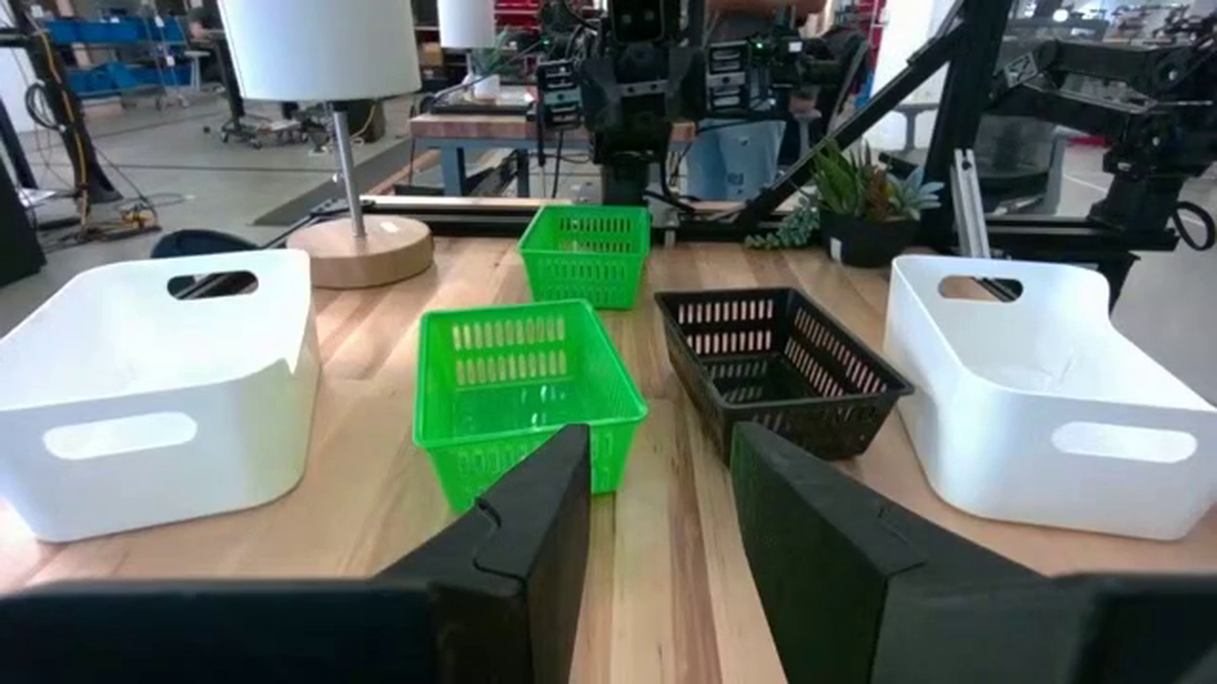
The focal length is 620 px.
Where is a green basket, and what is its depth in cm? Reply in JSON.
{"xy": [605, 228], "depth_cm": 67.1}
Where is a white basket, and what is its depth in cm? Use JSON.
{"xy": [134, 447], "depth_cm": 29.3}
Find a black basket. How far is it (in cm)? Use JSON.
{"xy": [774, 369], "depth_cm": 47.0}
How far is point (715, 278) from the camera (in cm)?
64.5
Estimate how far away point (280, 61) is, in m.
0.508
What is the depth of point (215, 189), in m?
3.810
